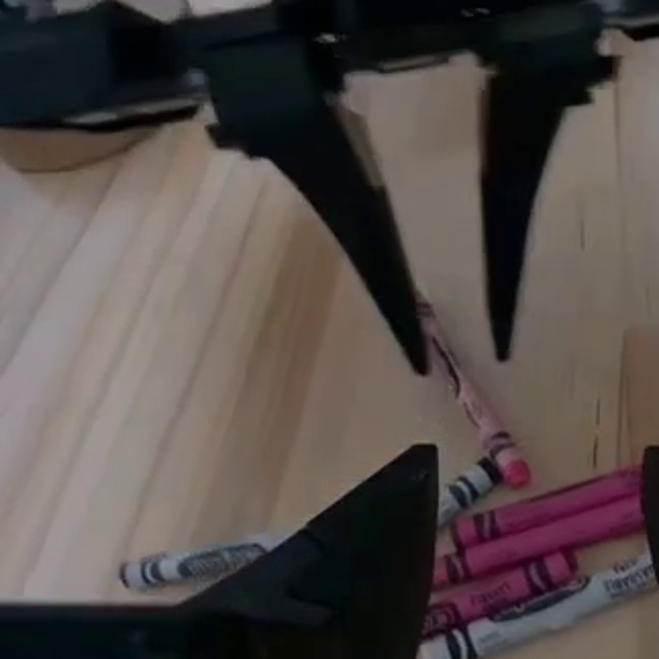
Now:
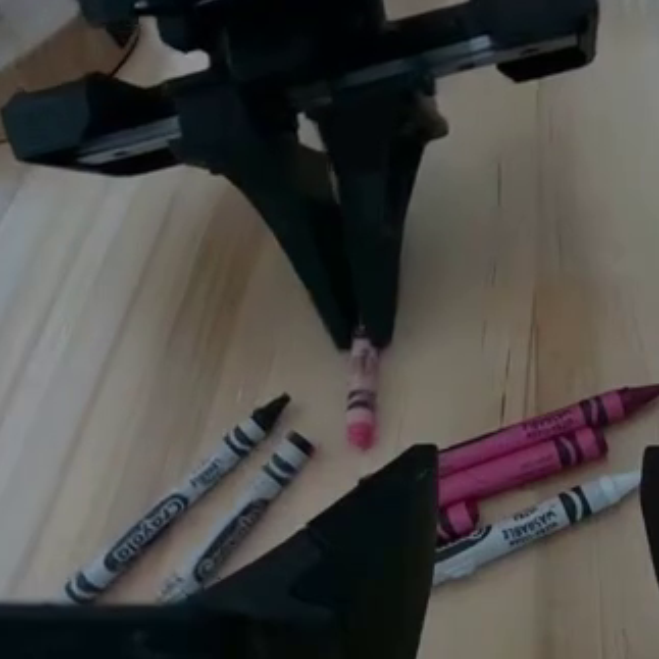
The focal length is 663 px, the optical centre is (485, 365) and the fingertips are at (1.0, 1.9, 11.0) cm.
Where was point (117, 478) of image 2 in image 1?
[196, 511]
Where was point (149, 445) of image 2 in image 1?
[230, 481]
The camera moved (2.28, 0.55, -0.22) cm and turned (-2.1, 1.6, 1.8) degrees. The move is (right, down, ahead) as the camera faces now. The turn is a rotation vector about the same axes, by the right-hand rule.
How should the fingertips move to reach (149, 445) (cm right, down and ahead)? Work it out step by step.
Match in image 1: (230, 481)
Lens distortion: small
Without the rotation = (230, 481) rotated by (2.1, -1.6, -1.8) degrees = (214, 466)
Parallax in x = 214 − 149 = 65 px
Pixels from centre = 214 − 485 = -271 px
Depth = (focal length × move right − pixels from centre × move ahead) / parallax = (663 × 2.28 − (-271) × (-0.22)) / 65 = (1511.64 − 59.62) / 65 = 1452.02 / 65 = 22.3 cm
Right of the camera = (x − centre x) × depth / focal length = (149 − 485) × 22.3 / 663 = -11.3 cm
Down from the camera = (y − centre y) × depth / focal length = (445 − 365) × 22.3 / 663 = 2.7 cm
Offset = (right, down, depth) − fingertips = (-11.3, 2.7, 22.3) − (1.0, 1.9, 11.0) = (-12.3, 0.8, 11.3) cm
Between the fingers? no
